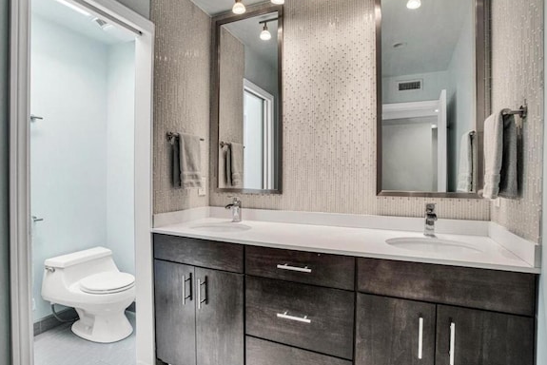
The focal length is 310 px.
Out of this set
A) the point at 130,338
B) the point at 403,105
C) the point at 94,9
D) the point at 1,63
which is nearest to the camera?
the point at 1,63

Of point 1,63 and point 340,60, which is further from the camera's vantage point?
point 340,60

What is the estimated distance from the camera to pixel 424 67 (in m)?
1.78

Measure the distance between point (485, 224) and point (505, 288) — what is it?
2.00 feet

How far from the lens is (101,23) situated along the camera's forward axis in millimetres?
2291

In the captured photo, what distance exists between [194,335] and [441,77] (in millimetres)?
2021

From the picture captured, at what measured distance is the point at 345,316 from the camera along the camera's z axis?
1.36 metres

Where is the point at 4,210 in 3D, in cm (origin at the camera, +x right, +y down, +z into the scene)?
(-108, 11, 122)

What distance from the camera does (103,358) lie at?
6.67ft

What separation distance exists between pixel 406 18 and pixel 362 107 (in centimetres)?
57

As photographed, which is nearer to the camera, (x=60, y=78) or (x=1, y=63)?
(x=1, y=63)

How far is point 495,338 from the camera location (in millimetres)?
1153

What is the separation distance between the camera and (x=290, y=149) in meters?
2.12

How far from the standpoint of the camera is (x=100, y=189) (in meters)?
2.71

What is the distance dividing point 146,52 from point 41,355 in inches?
82.6

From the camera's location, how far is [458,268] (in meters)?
1.19

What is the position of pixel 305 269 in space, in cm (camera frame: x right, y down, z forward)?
(15, 40, 143)

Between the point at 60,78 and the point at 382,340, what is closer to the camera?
the point at 382,340

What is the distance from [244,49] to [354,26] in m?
0.79

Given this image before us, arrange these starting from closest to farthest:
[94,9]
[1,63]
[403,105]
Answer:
[1,63], [94,9], [403,105]

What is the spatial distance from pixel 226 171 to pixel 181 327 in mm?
1081

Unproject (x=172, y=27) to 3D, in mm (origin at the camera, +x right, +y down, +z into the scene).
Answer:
(-659, -1015, 1986)

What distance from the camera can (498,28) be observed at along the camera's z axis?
60.3 inches
